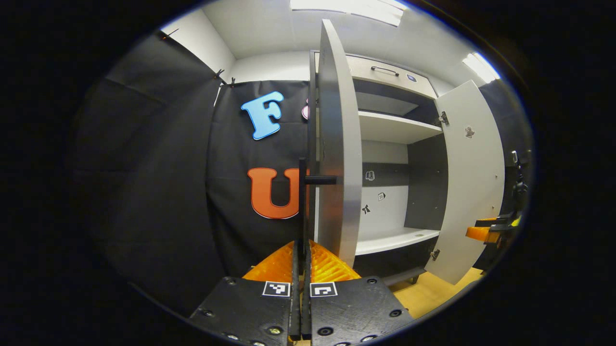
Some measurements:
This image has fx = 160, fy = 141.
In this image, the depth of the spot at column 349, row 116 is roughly 128 millimetres.
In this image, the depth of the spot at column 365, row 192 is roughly 576 millimetres.
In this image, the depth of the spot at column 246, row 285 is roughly 61 millimetres.
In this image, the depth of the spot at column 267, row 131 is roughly 732 millimetres.
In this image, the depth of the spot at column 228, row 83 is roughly 752 millimetres.
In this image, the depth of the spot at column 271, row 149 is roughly 724 millimetres.
